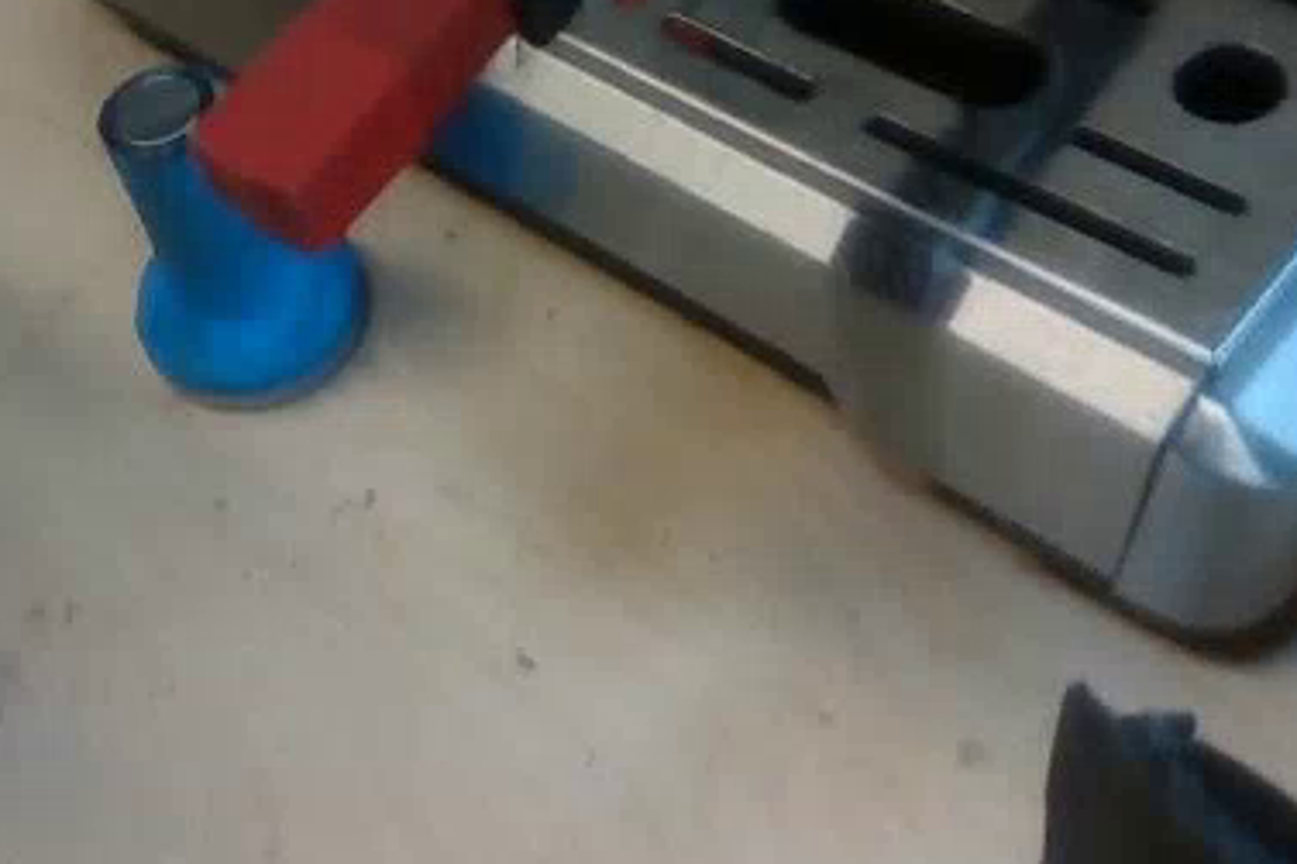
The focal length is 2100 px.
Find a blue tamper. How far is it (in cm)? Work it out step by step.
Location: (249, 318)
Edge pixels: (100, 120), (317, 383)
Span in pixels = sqrt((317 - 100)^2 + (383 - 120)^2) = 341 px
Physical span ≈ 7.4 cm
Distance from the camera = focal length * physical span / span in pixels = 2100 * 7.4 / 341 = 45.6 cm
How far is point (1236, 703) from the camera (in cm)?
37.1
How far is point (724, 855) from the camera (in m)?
0.376
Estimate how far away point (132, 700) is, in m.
0.421
